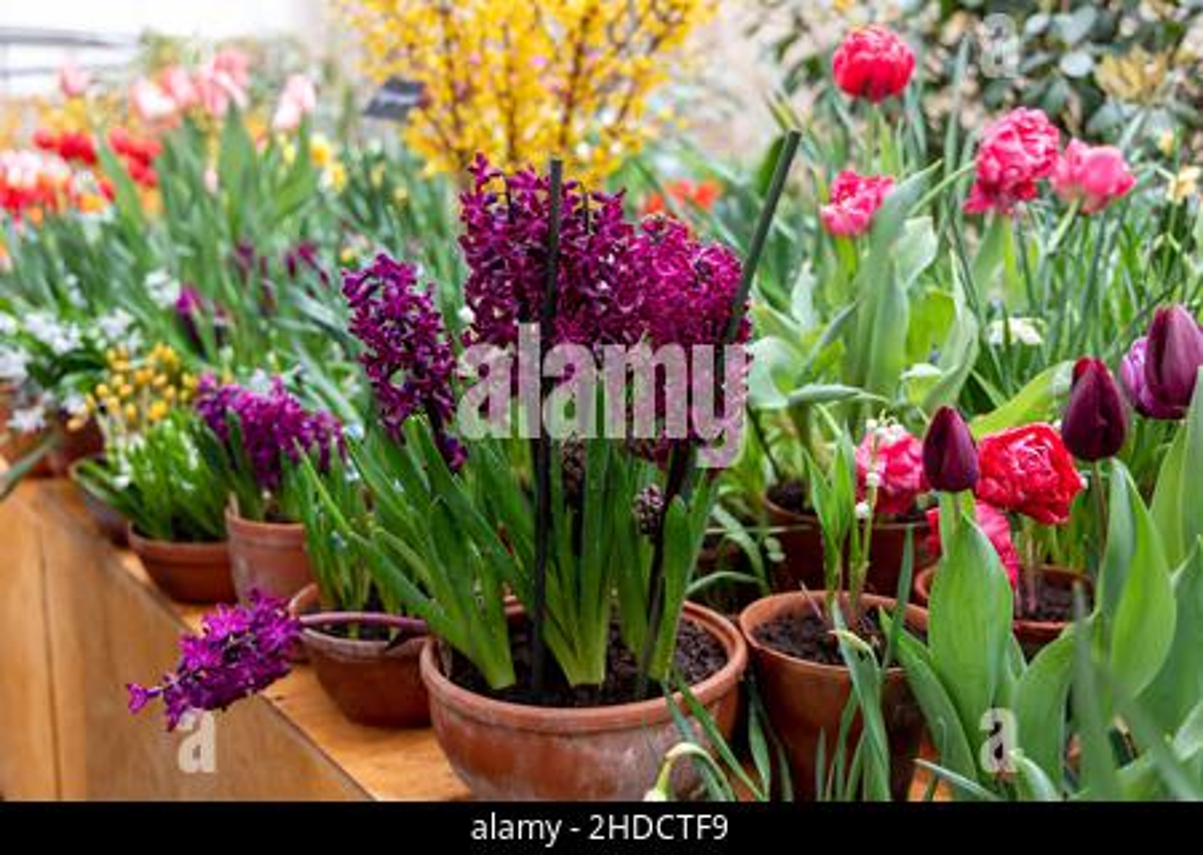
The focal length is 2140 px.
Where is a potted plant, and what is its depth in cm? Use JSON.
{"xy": [549, 495], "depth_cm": 155.1}
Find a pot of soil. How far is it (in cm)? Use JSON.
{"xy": [578, 720], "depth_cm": 154.0}
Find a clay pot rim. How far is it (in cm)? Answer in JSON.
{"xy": [597, 712], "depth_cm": 154.6}
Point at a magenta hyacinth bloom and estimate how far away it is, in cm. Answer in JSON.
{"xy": [405, 351], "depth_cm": 150.9}
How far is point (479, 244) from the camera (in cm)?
144.9
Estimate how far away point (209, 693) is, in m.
1.566
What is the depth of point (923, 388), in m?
1.892
